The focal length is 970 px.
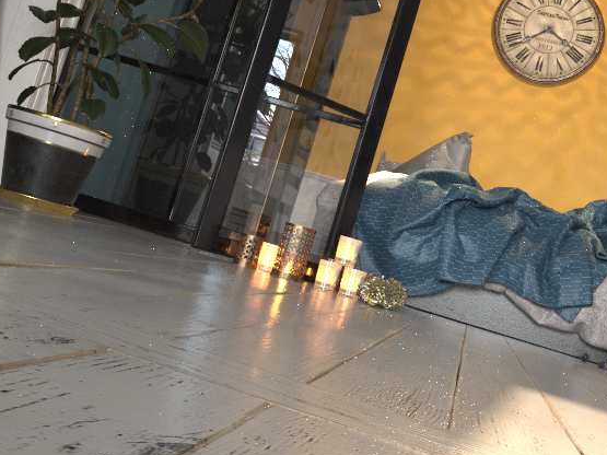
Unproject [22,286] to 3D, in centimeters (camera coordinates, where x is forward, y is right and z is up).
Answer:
(119, -34, -7)

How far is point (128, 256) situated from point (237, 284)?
27 cm

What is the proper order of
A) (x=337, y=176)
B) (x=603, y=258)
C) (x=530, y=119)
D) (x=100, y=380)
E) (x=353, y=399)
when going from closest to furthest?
1. (x=100, y=380)
2. (x=353, y=399)
3. (x=337, y=176)
4. (x=603, y=258)
5. (x=530, y=119)

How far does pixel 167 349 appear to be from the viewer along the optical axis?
100 cm

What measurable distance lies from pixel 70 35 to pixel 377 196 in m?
1.57

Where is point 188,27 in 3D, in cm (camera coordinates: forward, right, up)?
(340, -41, 71)

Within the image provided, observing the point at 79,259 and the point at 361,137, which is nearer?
the point at 79,259

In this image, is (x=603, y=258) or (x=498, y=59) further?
(x=498, y=59)

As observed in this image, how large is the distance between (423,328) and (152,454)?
2277mm

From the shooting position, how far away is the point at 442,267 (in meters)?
4.00

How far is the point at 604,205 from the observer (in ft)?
14.9

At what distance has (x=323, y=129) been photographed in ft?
11.8

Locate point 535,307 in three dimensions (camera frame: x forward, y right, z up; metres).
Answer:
(3.99, 0.96, -0.33)

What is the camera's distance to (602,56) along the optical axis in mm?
6207

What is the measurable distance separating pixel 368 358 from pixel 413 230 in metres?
2.60

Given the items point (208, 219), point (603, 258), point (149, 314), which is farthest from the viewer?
point (603, 258)

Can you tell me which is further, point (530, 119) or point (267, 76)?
point (530, 119)

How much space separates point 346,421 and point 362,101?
288 cm

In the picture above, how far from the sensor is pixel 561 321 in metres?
3.95

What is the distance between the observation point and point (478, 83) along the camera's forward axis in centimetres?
634

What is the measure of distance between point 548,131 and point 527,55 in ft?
1.72

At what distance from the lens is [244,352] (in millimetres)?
1141

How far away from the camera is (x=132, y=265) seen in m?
1.97
